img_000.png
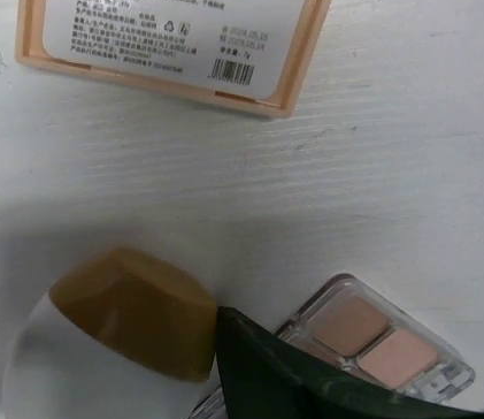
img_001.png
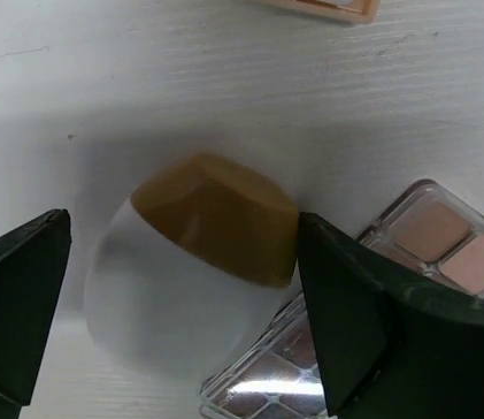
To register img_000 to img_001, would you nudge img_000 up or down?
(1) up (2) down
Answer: (1) up
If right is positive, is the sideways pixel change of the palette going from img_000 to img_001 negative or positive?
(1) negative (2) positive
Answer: (2) positive
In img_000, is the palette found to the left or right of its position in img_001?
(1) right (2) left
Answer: (2) left
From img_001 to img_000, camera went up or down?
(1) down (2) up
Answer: (2) up
